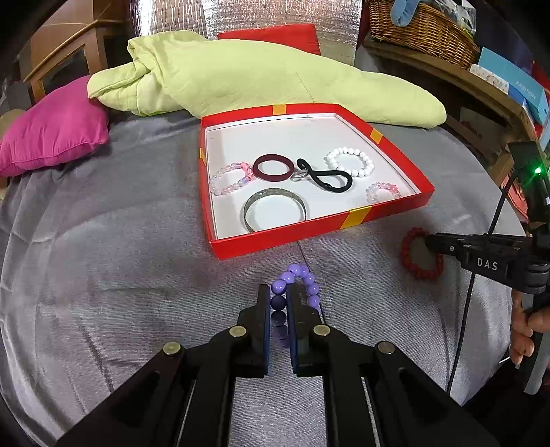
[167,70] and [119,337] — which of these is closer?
[119,337]

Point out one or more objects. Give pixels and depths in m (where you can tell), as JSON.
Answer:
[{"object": "pale green quilt", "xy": [258, 79], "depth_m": 0.304}, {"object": "shallow red box", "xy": [320, 234], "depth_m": 0.197}, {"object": "grey bedcover", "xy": [120, 292], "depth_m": 0.154}, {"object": "purple bead bracelet", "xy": [278, 286]}, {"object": "grey metal bangle", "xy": [275, 210]}, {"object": "black twisted hair tie", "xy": [325, 175]}]

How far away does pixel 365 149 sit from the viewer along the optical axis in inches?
11.36

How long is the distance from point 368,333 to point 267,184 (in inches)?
7.25

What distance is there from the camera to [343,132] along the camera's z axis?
0.319m

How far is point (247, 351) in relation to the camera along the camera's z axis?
0.238 ft

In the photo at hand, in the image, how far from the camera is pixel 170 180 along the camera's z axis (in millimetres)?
249

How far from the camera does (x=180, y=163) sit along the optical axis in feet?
0.894

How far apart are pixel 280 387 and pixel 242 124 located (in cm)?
37.2

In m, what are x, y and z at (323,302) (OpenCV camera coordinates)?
(0.039, 0.053, 0.159)

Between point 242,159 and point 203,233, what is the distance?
0.124 meters

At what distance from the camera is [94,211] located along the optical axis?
0.219 m

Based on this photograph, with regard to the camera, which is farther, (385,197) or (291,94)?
(291,94)

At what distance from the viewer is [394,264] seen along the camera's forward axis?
6.96 inches

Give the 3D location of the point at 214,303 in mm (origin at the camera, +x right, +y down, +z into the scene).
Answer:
(-48, 53, 156)

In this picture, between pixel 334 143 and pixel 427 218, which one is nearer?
pixel 427 218

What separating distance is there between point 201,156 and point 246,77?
0.663ft

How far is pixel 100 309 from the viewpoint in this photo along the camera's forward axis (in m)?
0.141
